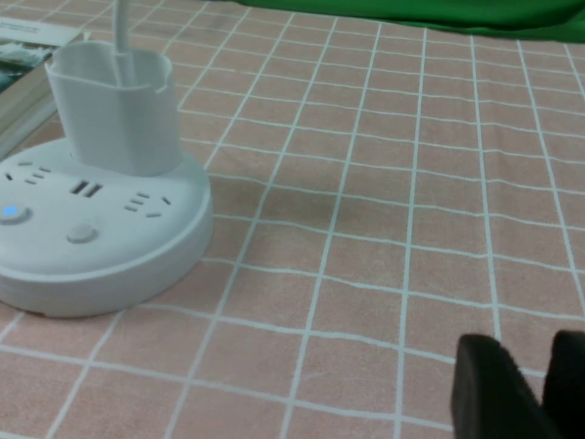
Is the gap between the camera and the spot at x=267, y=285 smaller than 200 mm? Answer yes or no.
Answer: No.
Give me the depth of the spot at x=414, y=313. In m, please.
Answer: The distance from the camera to the spot at x=414, y=313 is 0.296 m.
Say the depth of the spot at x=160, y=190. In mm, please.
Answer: The spot at x=160, y=190 is at a depth of 321 mm.
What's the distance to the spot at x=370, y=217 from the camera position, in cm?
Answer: Looking through the camera, the spot at x=370, y=217 is about 35.9 cm away.
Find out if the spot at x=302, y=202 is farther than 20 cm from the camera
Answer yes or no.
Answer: Yes.
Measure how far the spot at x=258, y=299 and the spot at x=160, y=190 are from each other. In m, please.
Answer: The estimated distance from the spot at x=160, y=190 to the spot at x=258, y=299 is 0.085 m.
